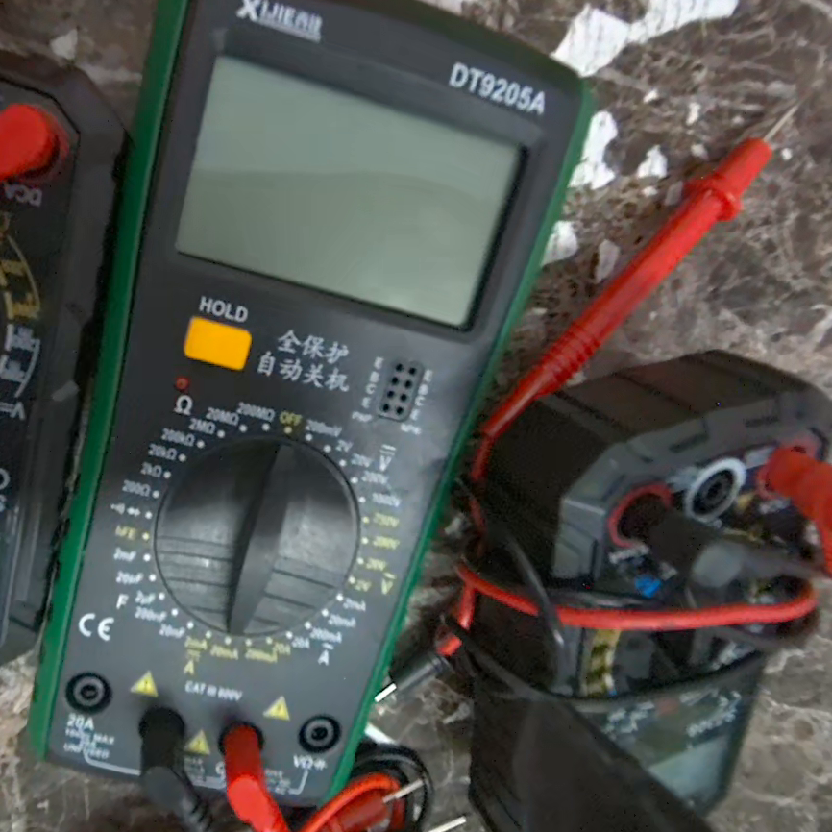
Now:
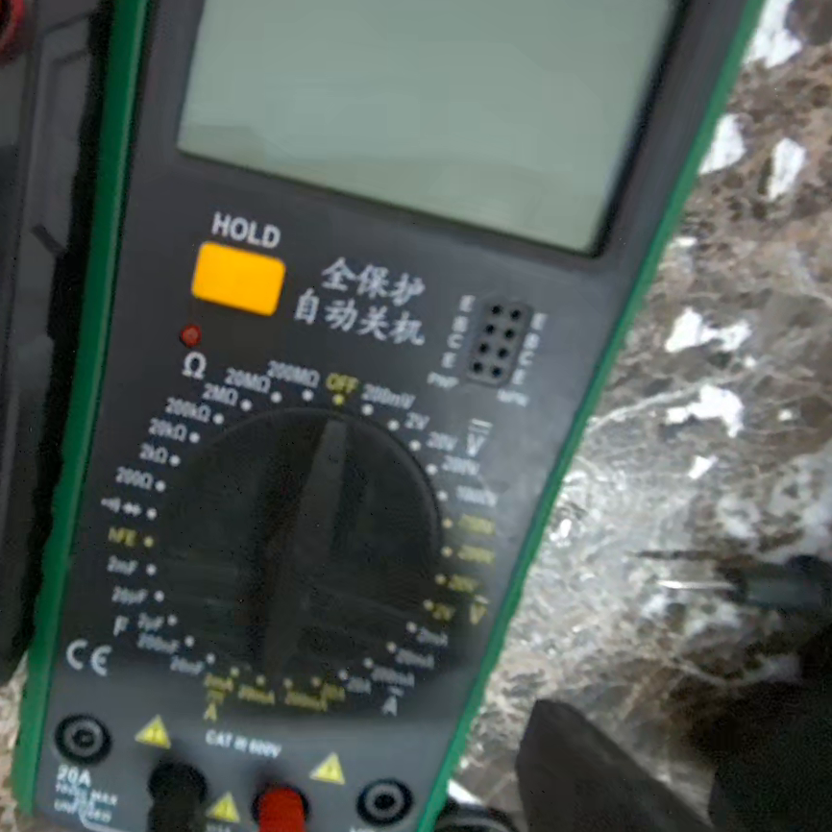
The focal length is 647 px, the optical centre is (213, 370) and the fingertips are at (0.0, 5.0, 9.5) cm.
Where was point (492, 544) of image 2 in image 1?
[397, 534]
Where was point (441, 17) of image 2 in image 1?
[362, 165]
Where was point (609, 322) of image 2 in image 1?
[476, 376]
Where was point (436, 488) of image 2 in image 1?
[357, 494]
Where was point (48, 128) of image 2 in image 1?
[82, 235]
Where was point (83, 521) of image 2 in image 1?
[95, 521]
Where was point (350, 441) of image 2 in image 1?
[296, 460]
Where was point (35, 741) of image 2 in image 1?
[49, 695]
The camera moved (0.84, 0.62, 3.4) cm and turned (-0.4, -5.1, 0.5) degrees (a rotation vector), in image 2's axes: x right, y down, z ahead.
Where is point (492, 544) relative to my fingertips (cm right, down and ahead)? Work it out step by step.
In image 1: (397, 534)
Lens distortion: small
Without the rotation = (397, 534) rotated by (0.4, 5.1, -0.5) degrees = (462, 532)
Shift in x = 462 - 492 = -30 px
Pixels from centre = 462 - 213 = 249 px
Depth = (focal length * move right - pixels from centre * move ahead) / shift = (647 * 0.84 - 249 * 3.4) / (-30) = (543.48 - 846.6) / (-30) = -303.12 / (-30) = 10.1 cm
Right of the camera ≈ 4.4 cm
Down from the camera ≈ 2.5 cm
From the fingertips = (right, down, depth) - fingertips = (4.4, 2.5, 10.1) - (0.0, 5.0, 9.5) = (4.4, -2.5, 0.6) cm
Is that point where the fingertips would close? no
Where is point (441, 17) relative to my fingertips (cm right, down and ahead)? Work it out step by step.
In image 1: (362, 165)
Lens distortion: small
Without the rotation = (362, 165) rotated by (0.4, 5.1, -0.5) degrees = (423, 153)
Shift in y = 153 - 17 = 136 px
Pixels from centre = 153 - 370 = -217 px
Depth = (focal length * move down - pixels from centre * move ahead) / shift = (647 * 0.62 - (-217) * 3.4) / 136 = (401.14 - (-737.8)) / 136 = 1138.94 / 136 = 8.4 cm
Right of the camera ≈ 3.0 cm
Down from the camera ≈ -4.3 cm
From the fingertips = (right, down, depth) - fingertips = (3.0, -4.3, 8.4) - (0.0, 5.0, 9.5) = (3.0, -9.3, -1.1) cm
Is that point where the fingertips would close? no
